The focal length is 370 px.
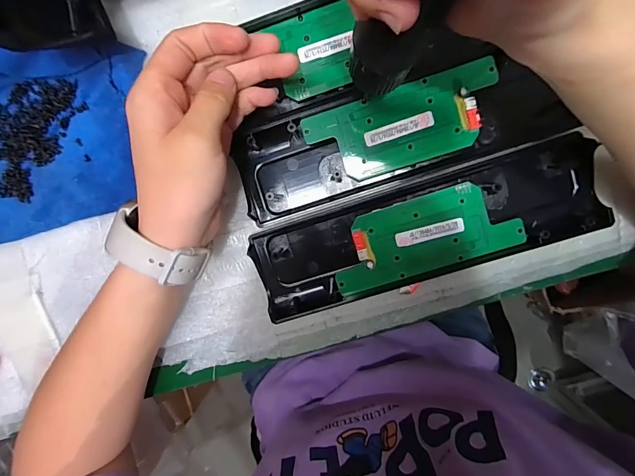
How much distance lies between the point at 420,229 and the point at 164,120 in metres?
0.180

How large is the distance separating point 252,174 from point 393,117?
111 millimetres

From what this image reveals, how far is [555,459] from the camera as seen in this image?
8.18 inches

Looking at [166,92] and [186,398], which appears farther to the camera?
[186,398]

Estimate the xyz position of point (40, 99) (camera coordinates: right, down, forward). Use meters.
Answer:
(-0.213, -0.107, 0.281)

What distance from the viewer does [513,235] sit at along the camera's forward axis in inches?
10.27

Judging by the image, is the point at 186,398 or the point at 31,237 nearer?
the point at 31,237

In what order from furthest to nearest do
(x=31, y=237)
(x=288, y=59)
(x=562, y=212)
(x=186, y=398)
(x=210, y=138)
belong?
(x=186, y=398) > (x=31, y=237) > (x=562, y=212) > (x=288, y=59) > (x=210, y=138)

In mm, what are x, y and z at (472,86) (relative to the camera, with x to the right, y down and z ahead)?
(107, -105, 252)

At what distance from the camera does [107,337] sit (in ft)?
0.743

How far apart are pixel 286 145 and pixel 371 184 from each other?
2.77 inches

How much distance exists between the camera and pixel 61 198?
11.39 inches

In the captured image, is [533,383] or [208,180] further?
[533,383]

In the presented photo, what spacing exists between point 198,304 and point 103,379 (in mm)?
81

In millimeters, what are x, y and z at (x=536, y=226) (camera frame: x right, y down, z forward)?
(159, -9, 264)

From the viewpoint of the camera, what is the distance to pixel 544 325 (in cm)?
103.9

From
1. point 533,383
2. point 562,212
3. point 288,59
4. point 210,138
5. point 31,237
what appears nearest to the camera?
point 210,138

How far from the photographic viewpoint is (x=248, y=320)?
0.292m

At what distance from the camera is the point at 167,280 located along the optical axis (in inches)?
8.27

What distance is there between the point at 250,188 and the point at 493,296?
0.205 m

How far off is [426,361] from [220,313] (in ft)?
0.704

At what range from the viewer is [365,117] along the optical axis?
0.259 m

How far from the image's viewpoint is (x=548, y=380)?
41.39 inches
